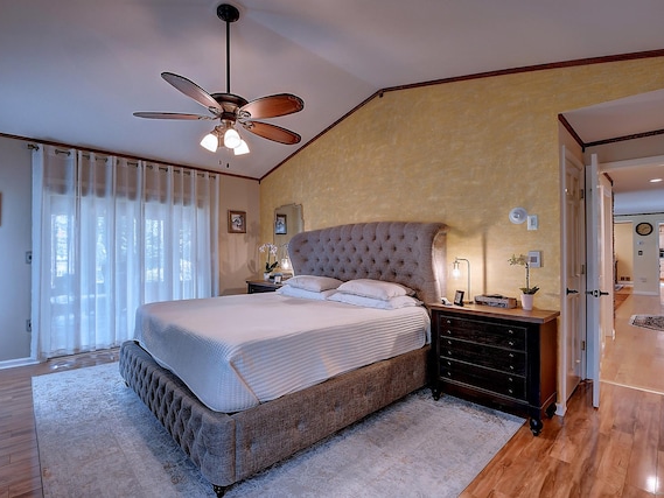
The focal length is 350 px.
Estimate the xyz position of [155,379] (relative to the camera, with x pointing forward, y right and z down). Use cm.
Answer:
(250, -124, 92)

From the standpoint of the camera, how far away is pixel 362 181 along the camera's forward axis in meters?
4.36

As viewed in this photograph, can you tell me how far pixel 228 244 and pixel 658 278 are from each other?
10.9 m

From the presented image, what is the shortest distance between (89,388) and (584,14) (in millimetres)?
4833

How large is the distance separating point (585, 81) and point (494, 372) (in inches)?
93.6

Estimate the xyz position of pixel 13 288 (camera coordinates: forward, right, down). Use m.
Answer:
(4.06, -3.62, 0.45)

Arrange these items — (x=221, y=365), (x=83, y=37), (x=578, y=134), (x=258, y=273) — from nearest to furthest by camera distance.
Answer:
(x=221, y=365) < (x=83, y=37) < (x=578, y=134) < (x=258, y=273)

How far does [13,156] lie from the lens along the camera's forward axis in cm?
409

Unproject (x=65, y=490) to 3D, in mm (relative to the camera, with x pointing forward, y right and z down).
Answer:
(1948, -1454, 1322)

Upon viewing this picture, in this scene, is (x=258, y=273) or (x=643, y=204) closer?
(x=258, y=273)

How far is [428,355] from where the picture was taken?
314 cm

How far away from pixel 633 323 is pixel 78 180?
8571mm

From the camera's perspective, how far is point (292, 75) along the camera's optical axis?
3432 millimetres

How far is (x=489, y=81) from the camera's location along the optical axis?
3202 mm

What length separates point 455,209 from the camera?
136 inches

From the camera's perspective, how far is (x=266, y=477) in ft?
6.65

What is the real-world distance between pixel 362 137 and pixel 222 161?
2.24 metres

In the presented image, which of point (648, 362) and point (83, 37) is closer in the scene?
point (83, 37)

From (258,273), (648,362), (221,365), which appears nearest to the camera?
(221,365)

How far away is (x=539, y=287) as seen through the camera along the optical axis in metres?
2.92

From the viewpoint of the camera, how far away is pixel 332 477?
202 centimetres

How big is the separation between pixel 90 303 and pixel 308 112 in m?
3.61

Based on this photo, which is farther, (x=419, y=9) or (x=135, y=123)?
(x=135, y=123)
